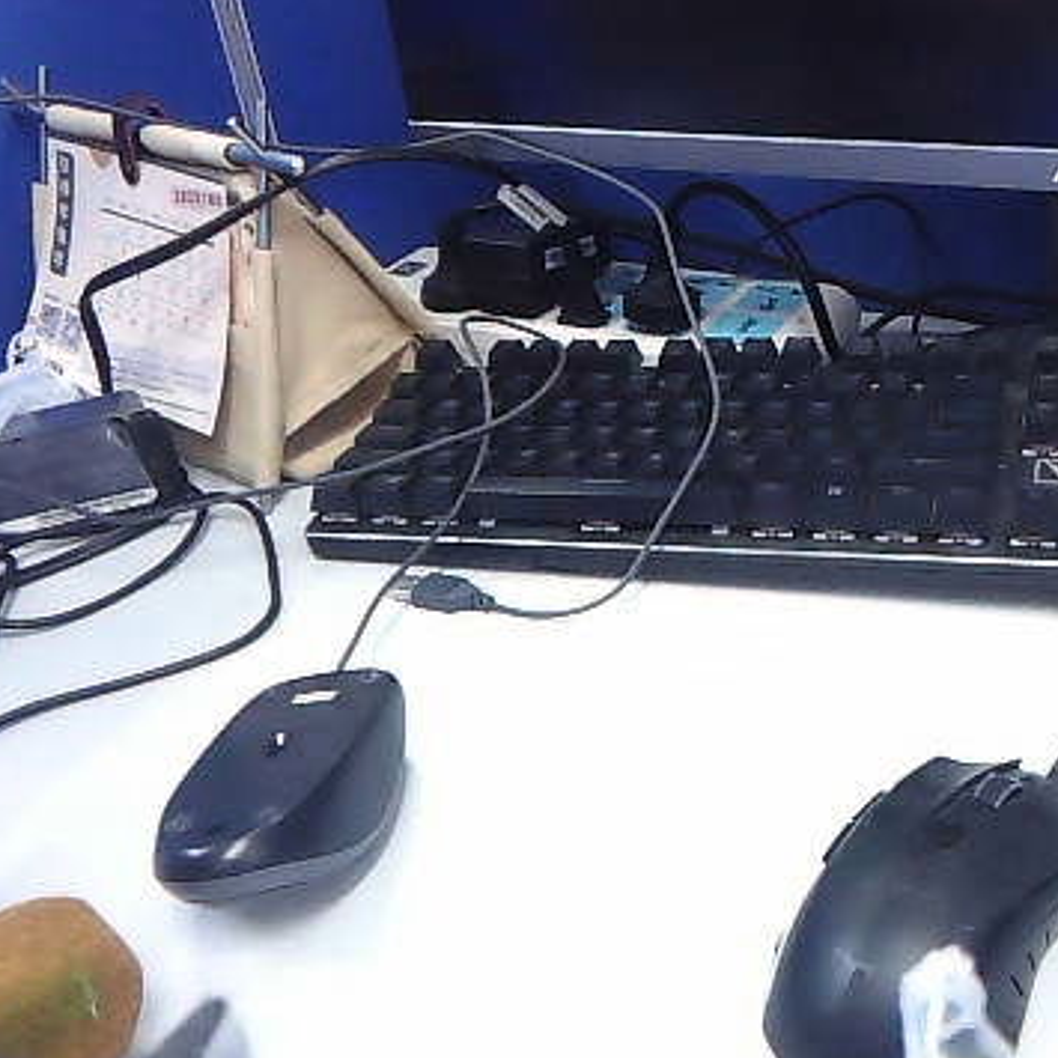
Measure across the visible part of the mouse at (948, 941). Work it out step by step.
Physical size ~ 5.9 cm
Endpoints: (823, 874), (1030, 986)
Apparent size = sqrt((1030 - 823)**2 + (986 - 874)**2) = 235 px
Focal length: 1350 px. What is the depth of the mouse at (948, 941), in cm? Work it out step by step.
Depth = focal length * physical size / apparent size = 1350 * 5.9 / 235 = 33.9 cm
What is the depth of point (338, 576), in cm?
56.7
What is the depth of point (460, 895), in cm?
41.1
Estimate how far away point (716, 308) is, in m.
0.692
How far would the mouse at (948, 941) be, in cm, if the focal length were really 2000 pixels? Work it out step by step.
Depth = focal length * physical size / apparent size = 2000 * 5.9 / 235 = 50.2 cm
